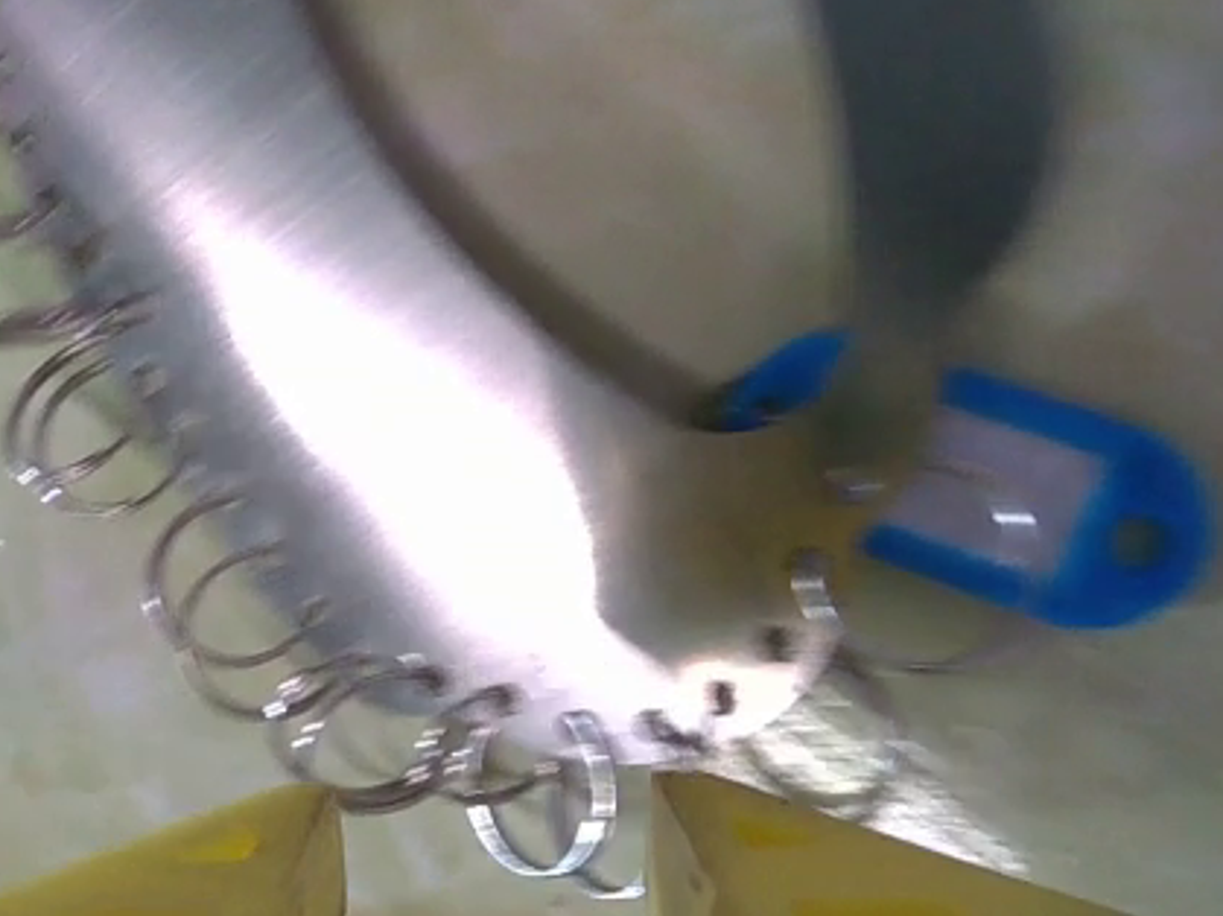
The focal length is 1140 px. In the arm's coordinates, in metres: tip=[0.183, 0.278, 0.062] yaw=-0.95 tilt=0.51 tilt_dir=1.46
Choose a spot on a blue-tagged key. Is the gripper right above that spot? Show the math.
Blue-tagged key: pixel (1116, 546)
Spot straight below the gripper: (649, 642)
Error right in the picture ≈ 0.050 m
Error up in the picture ≈ 0.015 m
Picture right, in the arm's axes = (cos(yaw), sin(yaw)) = (cos(-0.95), sin(-0.95)) = (0.582, -0.813)
Picture up, in the arm's axes = (-sin(yaw), cos(yaw)) = (0.813, 0.582)
Move = error right × picture right + error up × picture up = 0.050 × (0.582, -0.813) + 0.015 × (0.813, 0.582) = (0.041, -0.032) m
Target = tip + move = (0.183, 0.278) + (0.041, -0.032) = (0.224, 0.246) m
Length of the move = √(0.041² + (-0.032)²) = 0.052 m
Lined up (within 0.02 m)? 0.052 ≥ 0.02, so no
